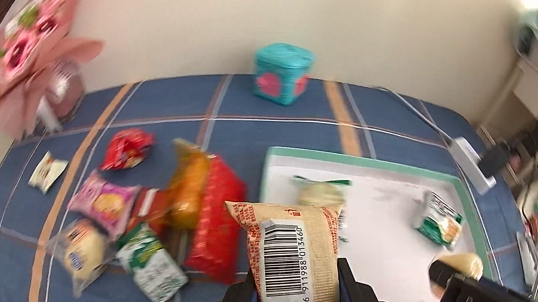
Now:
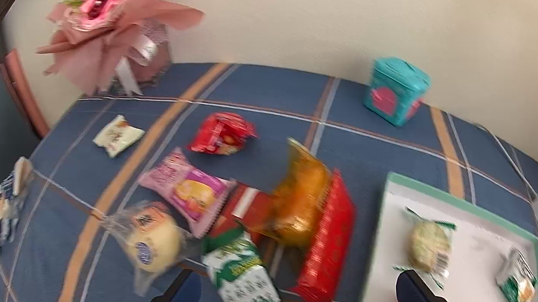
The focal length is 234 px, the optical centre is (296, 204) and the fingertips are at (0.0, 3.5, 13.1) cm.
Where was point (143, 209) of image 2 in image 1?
[73, 227]
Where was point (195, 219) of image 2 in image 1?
[112, 226]
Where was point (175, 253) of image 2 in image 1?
[101, 257]
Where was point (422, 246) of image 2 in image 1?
[311, 205]
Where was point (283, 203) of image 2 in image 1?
[173, 195]
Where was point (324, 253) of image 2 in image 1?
[210, 227]
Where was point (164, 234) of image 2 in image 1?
[89, 242]
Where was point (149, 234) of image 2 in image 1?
[77, 245]
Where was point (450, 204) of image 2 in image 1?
[343, 163]
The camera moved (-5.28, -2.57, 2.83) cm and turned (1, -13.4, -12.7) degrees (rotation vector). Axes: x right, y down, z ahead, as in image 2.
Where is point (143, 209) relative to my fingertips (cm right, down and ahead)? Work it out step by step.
Match in image 1: (73, 227)
Lens distortion: too large to triangulate
Depth ≈ 18.4 cm
Right of the camera ≈ -14.2 cm
Down from the camera ≈ 0.4 cm
Offset = (right, down, depth) - fingertips = (-14.2, 0.4, 18.4) - (0.0, 3.5, 13.1) = (-14.2, -3.1, 5.3) cm
Between the fingers? no
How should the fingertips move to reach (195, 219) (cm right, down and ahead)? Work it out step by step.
Match in image 1: (112, 226)
Lens distortion: too large to triangulate
Depth ≈ 20.2 cm
Right of the camera ≈ -9.4 cm
Down from the camera ≈ 1.4 cm
Offset = (right, down, depth) - fingertips = (-9.4, 1.4, 20.2) - (0.0, 3.5, 13.1) = (-9.4, -2.1, 7.1) cm
Between the fingers? no
